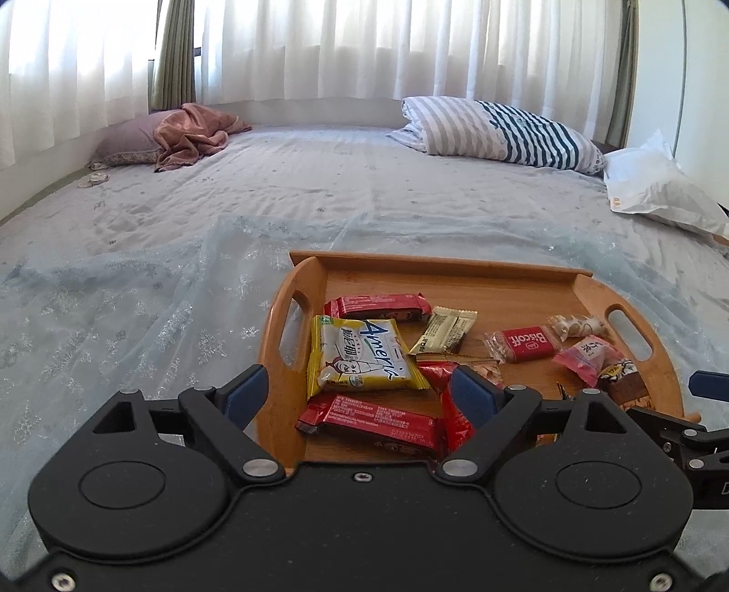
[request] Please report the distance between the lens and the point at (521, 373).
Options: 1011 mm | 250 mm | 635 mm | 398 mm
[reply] 250 mm
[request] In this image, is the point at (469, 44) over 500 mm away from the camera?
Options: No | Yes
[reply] Yes
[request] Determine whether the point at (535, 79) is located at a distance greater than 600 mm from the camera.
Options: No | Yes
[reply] Yes
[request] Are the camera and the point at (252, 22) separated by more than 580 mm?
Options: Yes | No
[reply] Yes
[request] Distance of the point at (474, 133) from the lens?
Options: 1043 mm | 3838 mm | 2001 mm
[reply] 1043 mm
